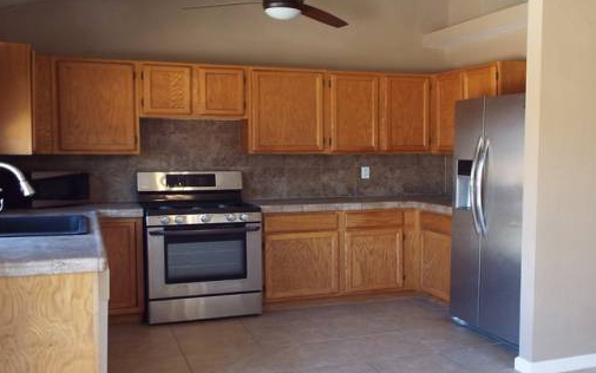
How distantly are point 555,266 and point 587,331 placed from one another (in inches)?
19.0

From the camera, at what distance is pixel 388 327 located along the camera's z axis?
189 inches

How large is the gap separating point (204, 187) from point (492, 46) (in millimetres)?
2768

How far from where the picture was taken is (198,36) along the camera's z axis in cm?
567

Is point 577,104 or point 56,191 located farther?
point 56,191

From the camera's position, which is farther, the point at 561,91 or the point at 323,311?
the point at 323,311

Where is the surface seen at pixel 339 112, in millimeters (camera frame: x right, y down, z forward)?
(364, -642, 5724)

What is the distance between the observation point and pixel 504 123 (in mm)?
4131

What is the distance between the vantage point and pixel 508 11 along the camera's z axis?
16.4 feet

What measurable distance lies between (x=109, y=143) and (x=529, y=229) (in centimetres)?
323

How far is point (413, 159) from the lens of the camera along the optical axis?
6362mm

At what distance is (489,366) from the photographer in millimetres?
3905

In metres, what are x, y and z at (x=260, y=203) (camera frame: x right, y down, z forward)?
(-0.31, 0.14, 5.53)

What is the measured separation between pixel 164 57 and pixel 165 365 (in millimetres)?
2636

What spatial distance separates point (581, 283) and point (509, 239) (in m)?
0.53

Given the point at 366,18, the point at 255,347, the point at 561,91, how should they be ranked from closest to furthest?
the point at 561,91 → the point at 255,347 → the point at 366,18

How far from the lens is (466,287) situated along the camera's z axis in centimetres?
462

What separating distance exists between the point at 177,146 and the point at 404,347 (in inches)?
102

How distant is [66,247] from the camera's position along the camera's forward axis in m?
3.08

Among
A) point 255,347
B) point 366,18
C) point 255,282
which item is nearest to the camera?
point 255,347

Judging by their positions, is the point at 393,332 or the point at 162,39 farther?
the point at 162,39

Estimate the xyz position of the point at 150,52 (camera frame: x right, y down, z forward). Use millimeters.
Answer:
(-1196, -1097, 5544)

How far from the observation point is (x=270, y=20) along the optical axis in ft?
19.2
